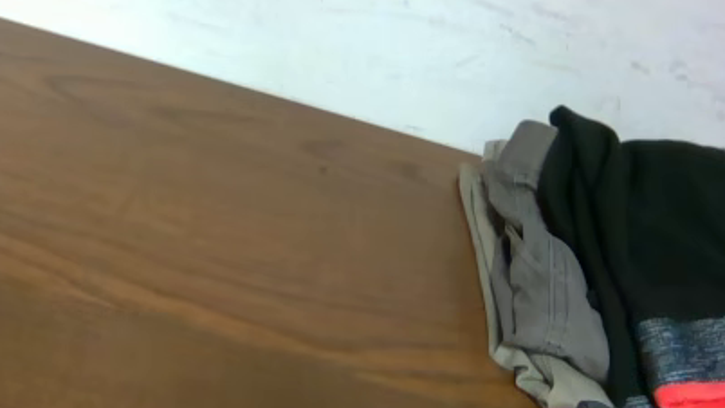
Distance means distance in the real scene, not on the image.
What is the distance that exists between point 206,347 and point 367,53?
36.6 cm

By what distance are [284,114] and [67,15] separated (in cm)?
24.5

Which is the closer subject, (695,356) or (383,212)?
(695,356)

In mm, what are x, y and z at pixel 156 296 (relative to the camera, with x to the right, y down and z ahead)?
(-120, 54, 326)

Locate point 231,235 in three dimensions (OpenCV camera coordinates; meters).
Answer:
(-0.091, 0.022, 0.396)

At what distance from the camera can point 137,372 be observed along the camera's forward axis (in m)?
0.279

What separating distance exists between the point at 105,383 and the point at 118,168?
0.643 feet

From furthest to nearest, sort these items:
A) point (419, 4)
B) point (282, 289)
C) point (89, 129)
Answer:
point (419, 4)
point (89, 129)
point (282, 289)

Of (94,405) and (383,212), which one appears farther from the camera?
(383,212)

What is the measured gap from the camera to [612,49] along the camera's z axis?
58.1 cm

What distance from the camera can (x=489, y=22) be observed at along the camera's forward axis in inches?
22.38

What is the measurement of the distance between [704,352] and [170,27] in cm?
51.1

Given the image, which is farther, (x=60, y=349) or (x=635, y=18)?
(x=635, y=18)

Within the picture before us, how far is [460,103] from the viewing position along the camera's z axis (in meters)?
0.608

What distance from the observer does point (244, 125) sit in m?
0.532

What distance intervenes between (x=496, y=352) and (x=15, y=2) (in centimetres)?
56.1

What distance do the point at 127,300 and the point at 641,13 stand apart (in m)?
0.503

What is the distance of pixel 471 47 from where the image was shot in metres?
0.580

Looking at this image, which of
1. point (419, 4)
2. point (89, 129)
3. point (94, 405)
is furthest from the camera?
point (419, 4)

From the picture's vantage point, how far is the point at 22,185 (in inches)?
14.41

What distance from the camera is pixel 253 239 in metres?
0.399

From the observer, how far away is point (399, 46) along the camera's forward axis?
1.900 ft

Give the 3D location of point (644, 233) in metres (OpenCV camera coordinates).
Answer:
(0.176, 0.019, 0.397)
